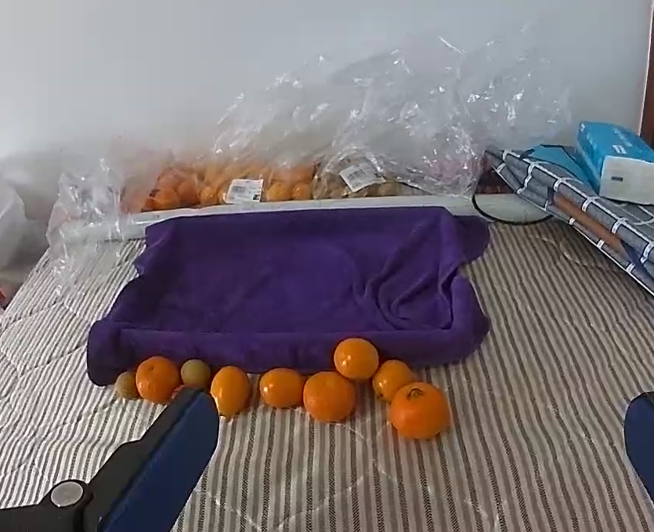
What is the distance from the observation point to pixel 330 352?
39.1 centimetres

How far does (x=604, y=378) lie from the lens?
0.35m

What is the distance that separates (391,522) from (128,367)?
0.28m

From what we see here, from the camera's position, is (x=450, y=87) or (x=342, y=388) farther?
(x=450, y=87)

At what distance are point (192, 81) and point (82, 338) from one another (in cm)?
39.6

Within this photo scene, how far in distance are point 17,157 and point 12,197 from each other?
12.2 cm

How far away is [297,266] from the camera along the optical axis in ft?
1.72

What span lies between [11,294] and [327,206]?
56.6 cm

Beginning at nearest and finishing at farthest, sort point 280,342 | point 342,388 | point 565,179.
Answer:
point 342,388, point 280,342, point 565,179

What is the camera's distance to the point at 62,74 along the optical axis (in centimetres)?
65.8

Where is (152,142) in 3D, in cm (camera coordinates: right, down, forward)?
(-28.4, -19.0, 71.7)

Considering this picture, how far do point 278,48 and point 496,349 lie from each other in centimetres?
49.7

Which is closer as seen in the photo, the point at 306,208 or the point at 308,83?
the point at 306,208

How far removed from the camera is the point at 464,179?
53.6cm

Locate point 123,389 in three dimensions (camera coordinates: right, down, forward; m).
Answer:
(-0.186, 0.108, 0.397)

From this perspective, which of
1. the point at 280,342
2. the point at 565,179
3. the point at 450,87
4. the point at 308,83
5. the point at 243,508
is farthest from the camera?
the point at 308,83

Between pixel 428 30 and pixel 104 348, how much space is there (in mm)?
562

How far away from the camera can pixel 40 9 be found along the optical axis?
0.60 meters

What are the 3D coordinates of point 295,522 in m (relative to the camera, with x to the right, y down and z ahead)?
(-0.028, 0.172, 0.294)

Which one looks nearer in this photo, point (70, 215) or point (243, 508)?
point (243, 508)

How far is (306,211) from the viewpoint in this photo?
0.56m

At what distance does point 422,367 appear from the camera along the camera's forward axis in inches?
15.42

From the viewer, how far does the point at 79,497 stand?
7.5 cm
